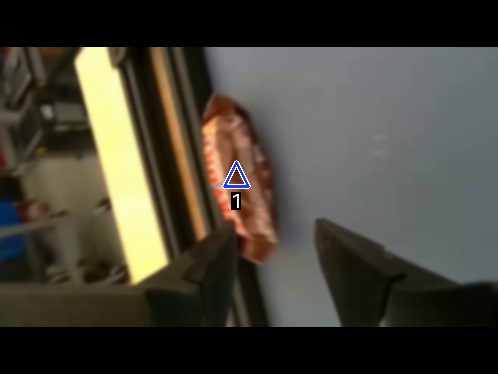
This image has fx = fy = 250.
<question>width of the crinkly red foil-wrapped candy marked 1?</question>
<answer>0.035 m</answer>
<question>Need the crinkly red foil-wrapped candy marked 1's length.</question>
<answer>0.089 m</answer>
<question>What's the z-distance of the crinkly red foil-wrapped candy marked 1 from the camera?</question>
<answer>0.135 m</answer>
